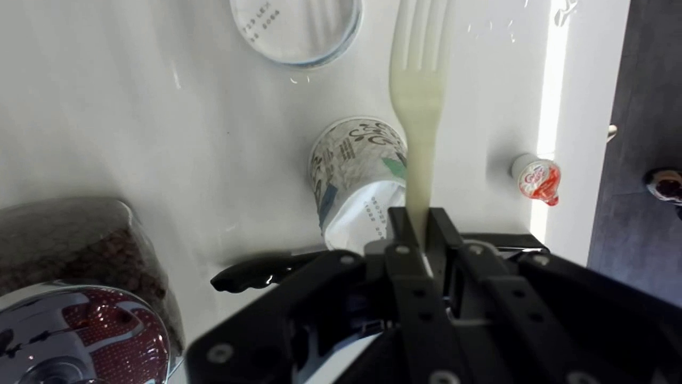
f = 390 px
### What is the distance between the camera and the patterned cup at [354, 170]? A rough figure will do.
25 cm

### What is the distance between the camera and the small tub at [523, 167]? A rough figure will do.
32 cm

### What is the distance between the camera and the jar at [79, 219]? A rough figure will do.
27 cm

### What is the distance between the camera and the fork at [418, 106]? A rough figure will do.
16 cm

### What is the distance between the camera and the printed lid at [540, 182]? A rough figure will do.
32 cm

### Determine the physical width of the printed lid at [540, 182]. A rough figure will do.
3 cm

